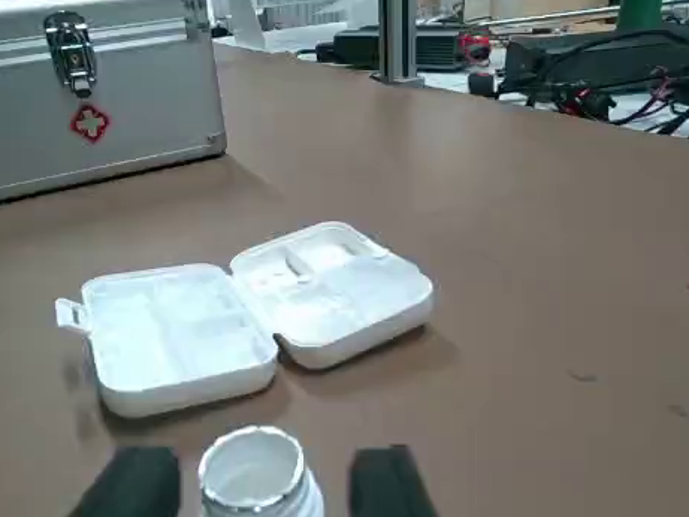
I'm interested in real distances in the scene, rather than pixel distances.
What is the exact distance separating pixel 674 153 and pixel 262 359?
0.419m

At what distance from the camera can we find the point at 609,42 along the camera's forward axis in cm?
70.3

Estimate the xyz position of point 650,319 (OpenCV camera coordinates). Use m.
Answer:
(0.144, 0.029, 0.282)

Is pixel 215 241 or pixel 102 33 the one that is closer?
pixel 215 241

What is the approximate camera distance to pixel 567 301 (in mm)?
299

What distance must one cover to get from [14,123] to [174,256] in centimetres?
22.0

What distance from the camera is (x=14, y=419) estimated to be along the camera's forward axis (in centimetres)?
23.4

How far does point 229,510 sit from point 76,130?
1.490 feet

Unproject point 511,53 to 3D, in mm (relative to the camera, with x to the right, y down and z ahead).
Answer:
(219, -270, 790)

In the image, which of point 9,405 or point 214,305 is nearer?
point 9,405

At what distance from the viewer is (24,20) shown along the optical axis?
447 mm

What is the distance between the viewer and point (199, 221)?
16.74 inches

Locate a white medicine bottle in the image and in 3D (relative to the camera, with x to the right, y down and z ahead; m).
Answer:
(254, 516), at (-0.020, 0.059, 0.128)

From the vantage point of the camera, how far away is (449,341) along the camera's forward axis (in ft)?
0.894

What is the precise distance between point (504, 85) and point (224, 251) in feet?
1.642

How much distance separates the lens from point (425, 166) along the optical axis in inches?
20.02

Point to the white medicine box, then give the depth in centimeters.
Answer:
[254, 313], 27.7 centimeters

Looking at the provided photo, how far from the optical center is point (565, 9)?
51.96 inches
